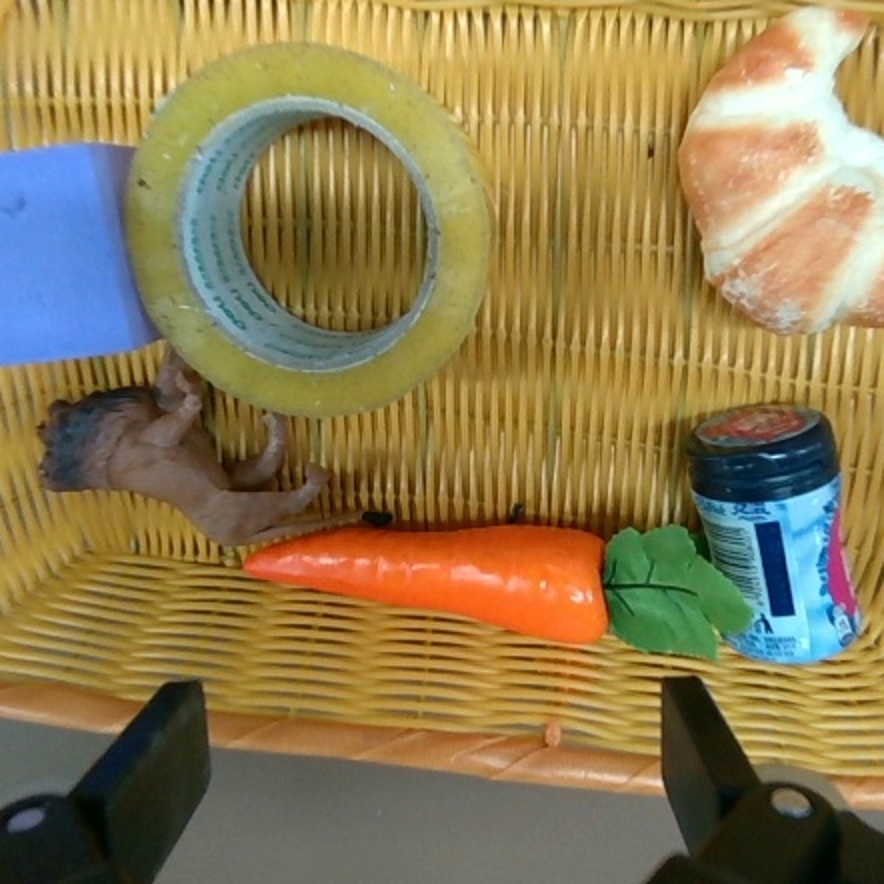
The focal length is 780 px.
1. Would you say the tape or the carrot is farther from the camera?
The carrot
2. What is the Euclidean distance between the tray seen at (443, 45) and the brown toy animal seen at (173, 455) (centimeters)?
17.2 cm
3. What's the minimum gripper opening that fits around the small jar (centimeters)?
4.1 cm
